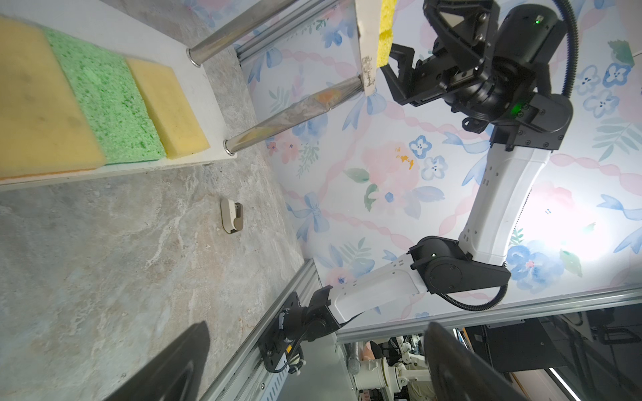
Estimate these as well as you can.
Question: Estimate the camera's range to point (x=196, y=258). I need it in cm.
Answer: roughly 37.9 centimeters

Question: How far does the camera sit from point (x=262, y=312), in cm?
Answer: roughly 49.7 centimeters

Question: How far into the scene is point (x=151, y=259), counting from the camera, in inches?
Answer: roughly 12.2 inches

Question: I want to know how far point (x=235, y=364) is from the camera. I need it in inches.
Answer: roughly 15.2 inches

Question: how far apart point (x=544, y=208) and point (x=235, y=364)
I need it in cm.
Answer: roughly 84.0 centimeters

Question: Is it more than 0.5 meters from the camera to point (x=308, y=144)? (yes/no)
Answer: yes

